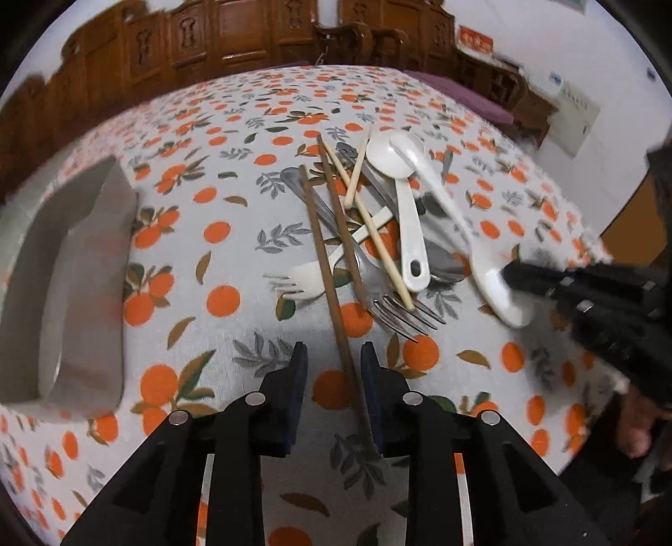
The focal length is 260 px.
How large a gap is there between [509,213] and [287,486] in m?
0.282

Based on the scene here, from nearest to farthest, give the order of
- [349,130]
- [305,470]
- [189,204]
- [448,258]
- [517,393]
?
[305,470] < [517,393] < [448,258] < [189,204] < [349,130]

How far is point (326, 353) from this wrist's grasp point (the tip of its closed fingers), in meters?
0.004

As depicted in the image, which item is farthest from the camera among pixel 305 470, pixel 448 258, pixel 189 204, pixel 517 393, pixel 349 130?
pixel 349 130

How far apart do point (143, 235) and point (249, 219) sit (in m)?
0.094

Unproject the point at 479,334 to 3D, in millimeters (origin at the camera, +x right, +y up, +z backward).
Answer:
(89, -31, -141)

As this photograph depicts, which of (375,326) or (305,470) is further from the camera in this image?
(375,326)

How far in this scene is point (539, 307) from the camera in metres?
0.154

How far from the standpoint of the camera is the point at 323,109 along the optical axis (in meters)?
0.291

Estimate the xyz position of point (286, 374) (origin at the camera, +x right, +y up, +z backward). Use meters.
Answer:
(-0.019, -0.034, -0.095)

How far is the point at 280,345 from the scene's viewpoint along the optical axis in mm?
131

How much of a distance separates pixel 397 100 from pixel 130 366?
483 mm

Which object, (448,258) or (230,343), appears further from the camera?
(448,258)

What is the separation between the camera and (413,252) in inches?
5.85

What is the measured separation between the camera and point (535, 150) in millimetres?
1110

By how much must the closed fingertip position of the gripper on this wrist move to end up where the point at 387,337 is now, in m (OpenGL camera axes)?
(0.028, 0.006, -0.007)

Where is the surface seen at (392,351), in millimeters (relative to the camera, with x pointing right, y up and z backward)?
(31, -35, -134)

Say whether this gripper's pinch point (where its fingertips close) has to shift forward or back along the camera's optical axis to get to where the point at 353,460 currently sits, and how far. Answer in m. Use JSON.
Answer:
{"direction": "back", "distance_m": 0.027}

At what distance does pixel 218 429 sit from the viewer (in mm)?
62

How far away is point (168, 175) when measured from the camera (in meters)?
0.204

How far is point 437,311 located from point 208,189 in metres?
0.202

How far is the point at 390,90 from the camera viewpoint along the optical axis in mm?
373

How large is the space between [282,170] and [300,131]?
8.4 centimetres

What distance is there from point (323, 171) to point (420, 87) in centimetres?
44.9

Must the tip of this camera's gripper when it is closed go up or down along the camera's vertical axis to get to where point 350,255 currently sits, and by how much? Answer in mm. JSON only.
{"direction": "up", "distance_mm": 54}

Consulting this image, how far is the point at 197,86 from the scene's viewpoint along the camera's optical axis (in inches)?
15.45

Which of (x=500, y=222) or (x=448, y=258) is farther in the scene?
(x=500, y=222)
